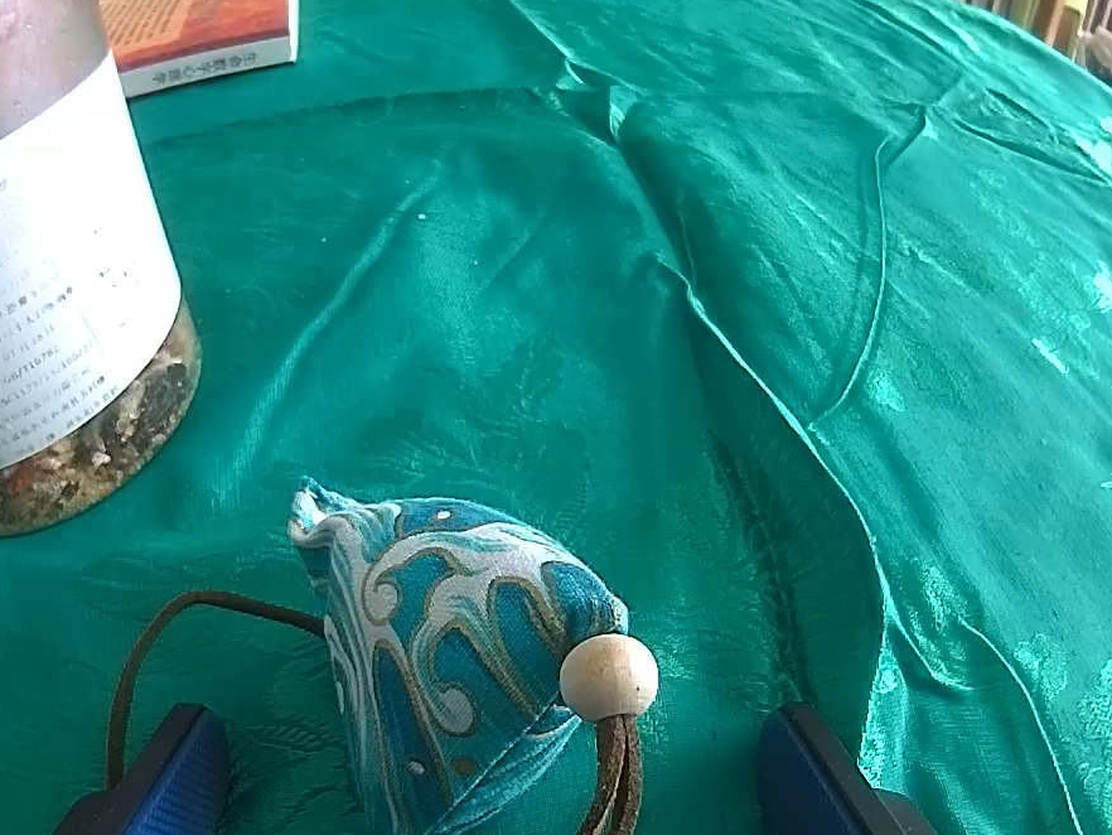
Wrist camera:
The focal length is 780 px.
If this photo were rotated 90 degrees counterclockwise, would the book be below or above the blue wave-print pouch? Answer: below
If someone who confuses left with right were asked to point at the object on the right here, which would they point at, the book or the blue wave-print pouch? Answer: the book
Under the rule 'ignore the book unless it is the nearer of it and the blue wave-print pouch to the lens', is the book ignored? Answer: yes
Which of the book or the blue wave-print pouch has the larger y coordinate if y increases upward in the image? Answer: the book
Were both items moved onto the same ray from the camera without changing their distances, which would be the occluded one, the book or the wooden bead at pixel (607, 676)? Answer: the book
